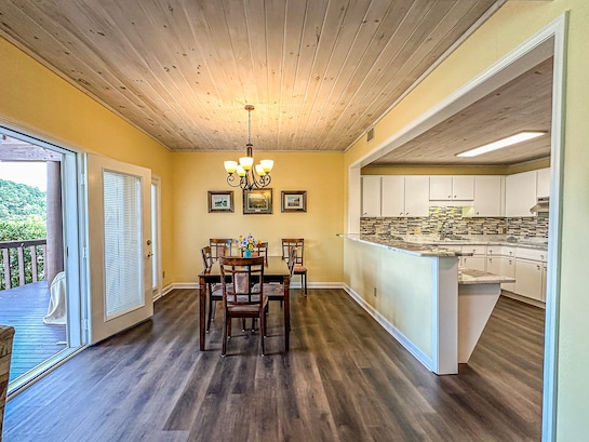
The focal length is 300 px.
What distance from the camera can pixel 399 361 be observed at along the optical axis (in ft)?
9.14

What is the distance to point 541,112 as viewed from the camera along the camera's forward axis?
331 centimetres

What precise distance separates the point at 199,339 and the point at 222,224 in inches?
111

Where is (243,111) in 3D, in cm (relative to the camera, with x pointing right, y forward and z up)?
(-63, 361, 132)

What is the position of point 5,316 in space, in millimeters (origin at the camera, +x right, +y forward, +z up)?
(-3832, 3637, -1263)

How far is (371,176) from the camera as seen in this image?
585 cm

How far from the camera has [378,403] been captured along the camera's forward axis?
2.12 m

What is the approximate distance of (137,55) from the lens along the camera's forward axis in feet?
7.55

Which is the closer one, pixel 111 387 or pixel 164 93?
pixel 111 387

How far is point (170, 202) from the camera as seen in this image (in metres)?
5.47

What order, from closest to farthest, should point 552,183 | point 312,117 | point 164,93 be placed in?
point 552,183
point 164,93
point 312,117

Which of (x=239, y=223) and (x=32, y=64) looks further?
(x=239, y=223)

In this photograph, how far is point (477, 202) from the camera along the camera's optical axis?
6.01 m

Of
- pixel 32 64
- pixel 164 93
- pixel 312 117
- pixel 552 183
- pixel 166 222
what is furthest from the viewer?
pixel 166 222

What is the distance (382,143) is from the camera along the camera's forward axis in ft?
12.6

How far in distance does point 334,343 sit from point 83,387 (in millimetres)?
2299

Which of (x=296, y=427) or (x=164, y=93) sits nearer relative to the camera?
(x=296, y=427)

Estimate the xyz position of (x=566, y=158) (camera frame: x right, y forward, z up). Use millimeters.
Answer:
(1288, 1506, 294)

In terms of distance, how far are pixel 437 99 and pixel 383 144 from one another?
1256 millimetres

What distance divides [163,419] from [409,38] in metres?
3.12

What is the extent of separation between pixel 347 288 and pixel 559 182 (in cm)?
421

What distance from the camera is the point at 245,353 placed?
2.87 metres

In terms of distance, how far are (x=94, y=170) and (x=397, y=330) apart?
3.70 meters
